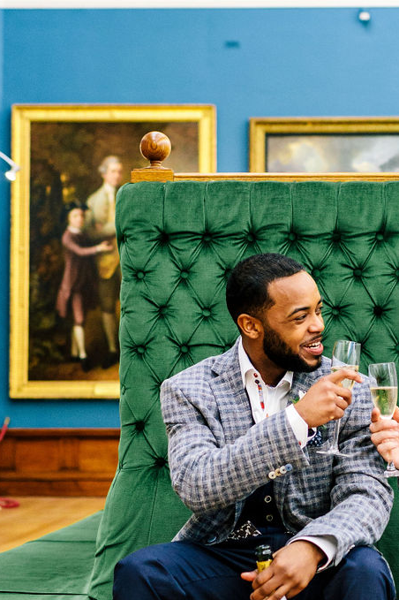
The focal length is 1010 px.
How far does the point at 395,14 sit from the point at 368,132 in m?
1.07

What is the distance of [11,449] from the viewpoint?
8871 millimetres

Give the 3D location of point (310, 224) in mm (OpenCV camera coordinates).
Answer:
(320, -217, 2927)

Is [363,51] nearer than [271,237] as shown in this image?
No

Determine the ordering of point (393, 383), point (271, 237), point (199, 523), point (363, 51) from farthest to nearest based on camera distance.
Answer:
point (363, 51) → point (271, 237) → point (199, 523) → point (393, 383)

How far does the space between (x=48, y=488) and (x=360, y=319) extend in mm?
6429

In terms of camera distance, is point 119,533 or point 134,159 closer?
point 119,533

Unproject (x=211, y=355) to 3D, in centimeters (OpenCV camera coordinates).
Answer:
(3, 16, 289)

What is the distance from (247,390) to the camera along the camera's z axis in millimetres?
2467

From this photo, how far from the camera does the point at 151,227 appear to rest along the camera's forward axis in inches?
118

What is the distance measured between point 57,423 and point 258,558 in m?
6.90

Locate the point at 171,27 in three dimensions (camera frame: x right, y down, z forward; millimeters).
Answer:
(-224, -2332, 9038)

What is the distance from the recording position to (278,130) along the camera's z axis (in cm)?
877

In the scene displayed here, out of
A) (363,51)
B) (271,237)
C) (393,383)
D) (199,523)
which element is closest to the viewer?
(393,383)

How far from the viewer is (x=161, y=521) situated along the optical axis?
9.06 ft

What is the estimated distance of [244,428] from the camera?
2397mm

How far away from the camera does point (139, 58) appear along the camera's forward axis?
29.6 feet

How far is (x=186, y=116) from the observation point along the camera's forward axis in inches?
350

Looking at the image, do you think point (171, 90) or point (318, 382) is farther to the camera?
point (171, 90)

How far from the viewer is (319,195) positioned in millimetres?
2942

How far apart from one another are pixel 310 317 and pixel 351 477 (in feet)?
1.27

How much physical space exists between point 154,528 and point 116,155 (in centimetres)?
650

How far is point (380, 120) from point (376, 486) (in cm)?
670
